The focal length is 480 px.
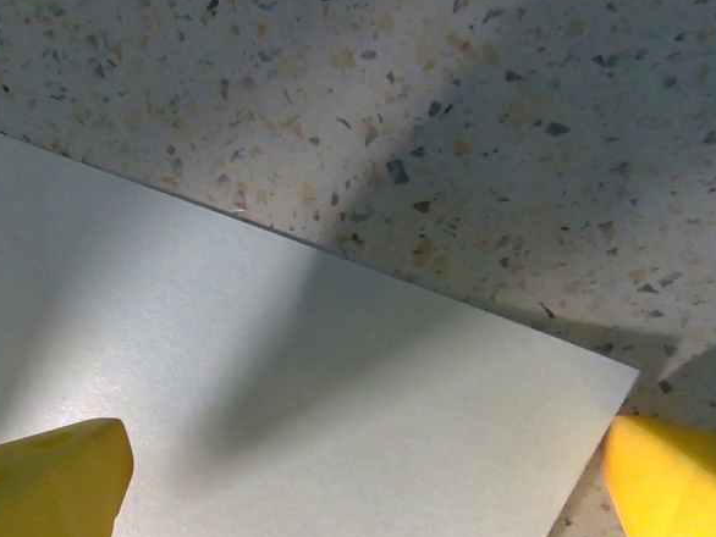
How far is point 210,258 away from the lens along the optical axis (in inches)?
3.79

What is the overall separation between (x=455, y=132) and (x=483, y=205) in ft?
0.05

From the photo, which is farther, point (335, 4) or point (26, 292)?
point (26, 292)

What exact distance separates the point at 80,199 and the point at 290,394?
0.06m

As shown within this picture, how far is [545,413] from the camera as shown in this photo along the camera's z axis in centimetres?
9.4

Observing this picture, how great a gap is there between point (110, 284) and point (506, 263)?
3.18 inches

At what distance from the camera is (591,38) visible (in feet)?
0.26

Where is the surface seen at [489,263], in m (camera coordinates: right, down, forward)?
(0.024, -0.001, 0.089)

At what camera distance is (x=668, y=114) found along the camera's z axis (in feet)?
0.26

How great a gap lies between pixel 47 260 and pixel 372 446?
8.0 cm

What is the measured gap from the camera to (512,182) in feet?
0.28

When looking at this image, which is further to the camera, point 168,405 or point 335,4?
point 168,405

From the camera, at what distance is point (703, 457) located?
0.235 ft

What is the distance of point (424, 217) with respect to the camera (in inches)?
3.49

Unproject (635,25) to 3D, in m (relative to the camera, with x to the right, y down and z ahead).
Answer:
(0.045, -0.040, 0.077)

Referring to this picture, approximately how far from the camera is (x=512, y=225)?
87mm

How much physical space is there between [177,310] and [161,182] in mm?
27

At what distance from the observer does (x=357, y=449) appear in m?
0.10

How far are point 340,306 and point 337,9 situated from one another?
0.178 ft

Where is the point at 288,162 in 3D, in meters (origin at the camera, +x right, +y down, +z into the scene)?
(-0.013, -0.020, 0.090)

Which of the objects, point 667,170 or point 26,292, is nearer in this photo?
point 667,170
